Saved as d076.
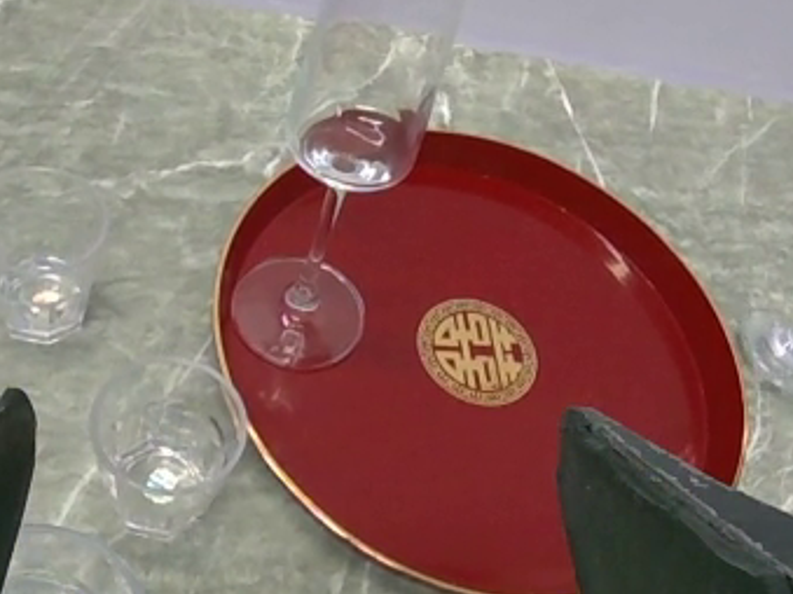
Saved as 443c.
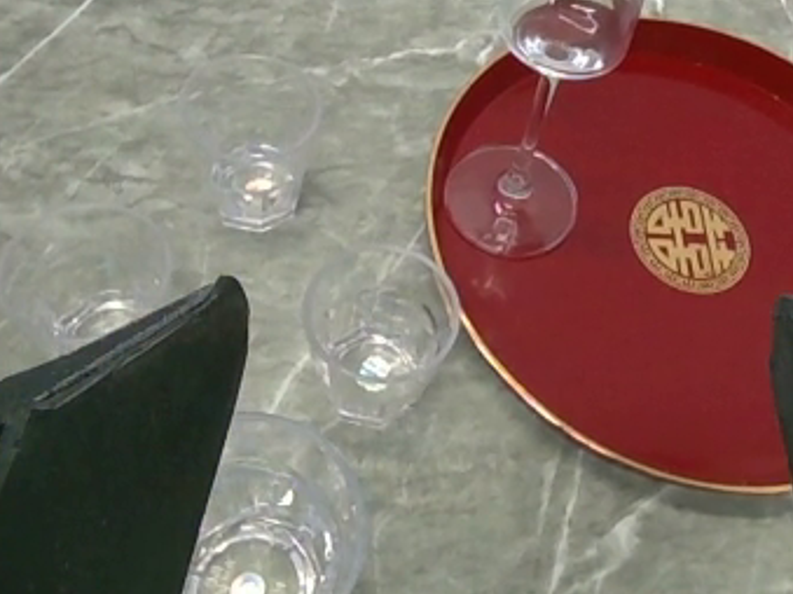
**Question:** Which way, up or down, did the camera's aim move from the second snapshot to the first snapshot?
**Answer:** up

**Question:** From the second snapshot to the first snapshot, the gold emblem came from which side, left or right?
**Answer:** right

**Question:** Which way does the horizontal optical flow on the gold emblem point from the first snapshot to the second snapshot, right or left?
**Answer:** right

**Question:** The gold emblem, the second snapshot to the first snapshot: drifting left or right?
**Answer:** left

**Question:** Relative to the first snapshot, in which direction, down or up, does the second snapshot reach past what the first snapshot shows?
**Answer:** down

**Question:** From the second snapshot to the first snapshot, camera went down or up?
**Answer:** up

